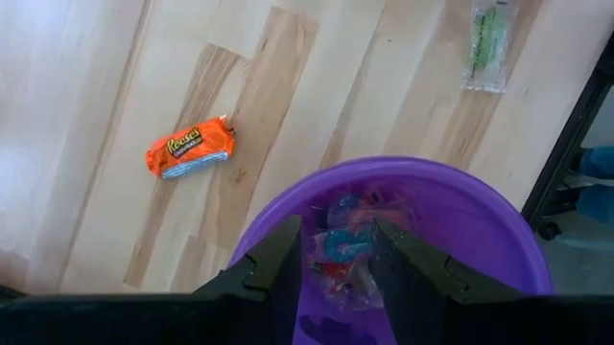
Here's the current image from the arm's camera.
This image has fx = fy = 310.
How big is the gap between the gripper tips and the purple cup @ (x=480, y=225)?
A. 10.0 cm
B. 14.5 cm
A

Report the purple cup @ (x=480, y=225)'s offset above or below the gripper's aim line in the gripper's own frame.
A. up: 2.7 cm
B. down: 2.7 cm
B

